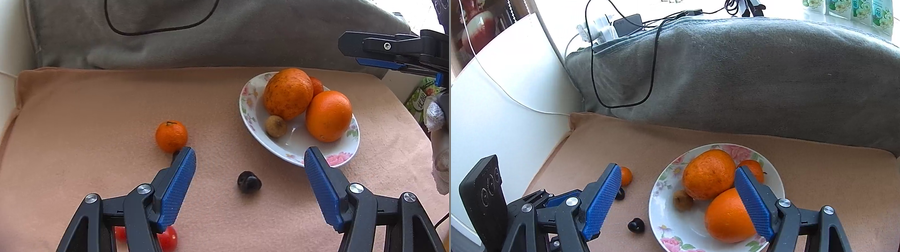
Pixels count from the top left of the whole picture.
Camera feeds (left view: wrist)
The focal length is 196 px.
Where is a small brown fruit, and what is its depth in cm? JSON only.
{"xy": [275, 126], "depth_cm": 23.3}
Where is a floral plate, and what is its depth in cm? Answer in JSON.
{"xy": [297, 146], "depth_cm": 24.2}
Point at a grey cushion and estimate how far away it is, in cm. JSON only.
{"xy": [190, 14], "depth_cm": 24.3}
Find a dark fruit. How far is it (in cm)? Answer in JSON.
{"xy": [249, 182], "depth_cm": 18.0}
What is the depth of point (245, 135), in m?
0.246
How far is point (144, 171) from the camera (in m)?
0.176
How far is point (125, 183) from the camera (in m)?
0.159
